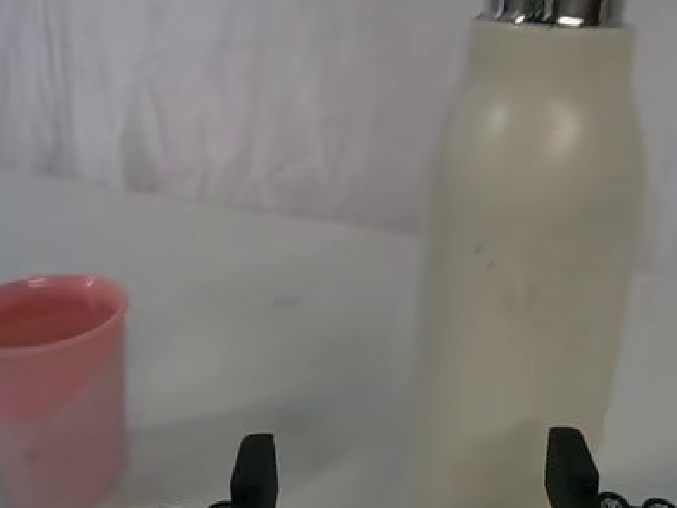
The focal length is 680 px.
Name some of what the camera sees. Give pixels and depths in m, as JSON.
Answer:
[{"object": "cup lid", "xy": [42, 389], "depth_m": 0.265}, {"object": "thermos", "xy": [534, 273], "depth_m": 0.180}]

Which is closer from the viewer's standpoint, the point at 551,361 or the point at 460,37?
the point at 551,361

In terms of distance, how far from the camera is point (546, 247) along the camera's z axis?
0.580 ft

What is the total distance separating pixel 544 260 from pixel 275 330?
0.948 ft

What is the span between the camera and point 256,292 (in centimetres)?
50.1

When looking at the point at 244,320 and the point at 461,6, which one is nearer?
the point at 244,320

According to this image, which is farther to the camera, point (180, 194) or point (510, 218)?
point (180, 194)

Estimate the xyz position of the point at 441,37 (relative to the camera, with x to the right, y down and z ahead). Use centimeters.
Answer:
(9.2, -19.4, 59.6)

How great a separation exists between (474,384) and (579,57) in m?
0.10

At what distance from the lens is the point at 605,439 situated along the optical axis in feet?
1.11

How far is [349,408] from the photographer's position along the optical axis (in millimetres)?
367

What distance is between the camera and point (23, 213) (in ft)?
2.19

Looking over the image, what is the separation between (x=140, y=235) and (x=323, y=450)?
0.34m

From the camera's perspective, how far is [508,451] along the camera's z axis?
201mm

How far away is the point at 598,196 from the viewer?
0.566ft

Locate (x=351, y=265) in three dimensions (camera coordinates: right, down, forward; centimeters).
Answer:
(1.1, 0.9, 55.2)

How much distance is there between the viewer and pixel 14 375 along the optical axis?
259mm

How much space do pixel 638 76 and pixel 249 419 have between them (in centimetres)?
41.6
